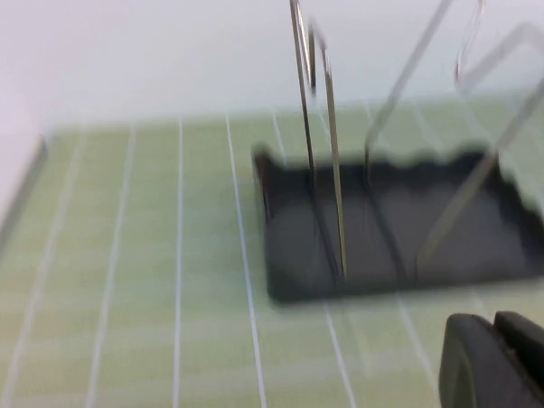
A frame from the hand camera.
Any idea how far the rack at [391, 230] is from the spot at pixel [483, 114]? I need it in inches.
roughly 9.9 inches
Could you tell me how far apart the spot at pixel [438, 264] and the spot at pixel [504, 86] really are? I need it in inches.
Around 13.8 inches.
What distance is the spot at pixel [483, 114] from the camera at? I need it in inches.
Approximately 24.8 inches.
Please compute the straight-line distance between the spot at pixel [278, 21] and the spot at pixel [382, 205]. I need it in inches.
approx 10.1 inches
Estimate the camera's range to the rack at [391, 230]. I need it in inches.
The rack at [391, 230] sits about 18.3 inches away.
please estimate depth for the spot at pixel [124, 372]
I need it in inches.
About 13.9 inches from the camera.
